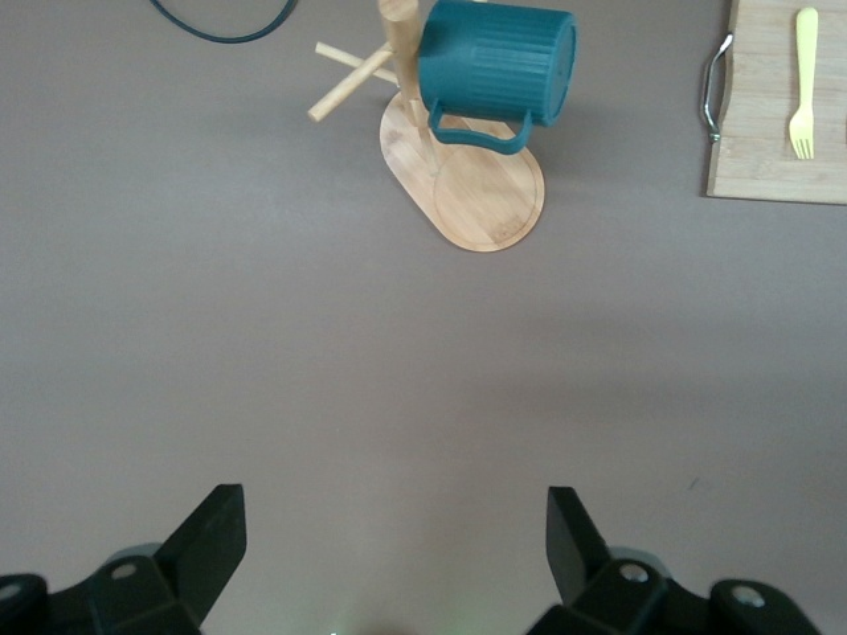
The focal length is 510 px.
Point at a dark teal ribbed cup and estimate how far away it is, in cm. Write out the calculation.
Location: (492, 60)
Endpoints: (419, 69), (568, 86)
Span in pixels = sqrt((568 - 419)^2 + (86 - 69)^2) = 150 px
Actual span: about 11.2 cm
Distance = focal length * actual span / span in pixels = 510 * 11.2 / 150 = 38.1 cm
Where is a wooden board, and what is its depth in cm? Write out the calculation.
Location: (483, 197)
Endpoints: (382, 150), (538, 217)
Span in pixels = sqrt((538 - 382)^2 + (217 - 150)^2) = 170 px
Actual span: about 19.7 cm
Distance = focal length * actual span / span in pixels = 510 * 19.7 / 170 = 59.1 cm
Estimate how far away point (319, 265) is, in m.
0.624
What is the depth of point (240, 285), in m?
0.629
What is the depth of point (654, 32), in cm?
57.8
